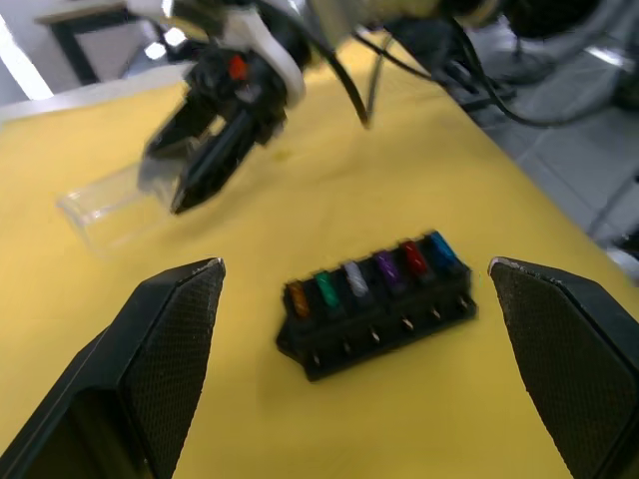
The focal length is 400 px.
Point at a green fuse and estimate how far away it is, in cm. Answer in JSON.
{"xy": [322, 279], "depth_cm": 19.4}
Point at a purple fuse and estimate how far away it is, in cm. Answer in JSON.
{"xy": [384, 259], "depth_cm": 19.9}
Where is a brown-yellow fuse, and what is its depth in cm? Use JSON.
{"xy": [301, 304], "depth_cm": 18.9}
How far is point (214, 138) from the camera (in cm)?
23.6
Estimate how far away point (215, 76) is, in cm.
25.0
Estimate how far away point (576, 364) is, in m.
0.068
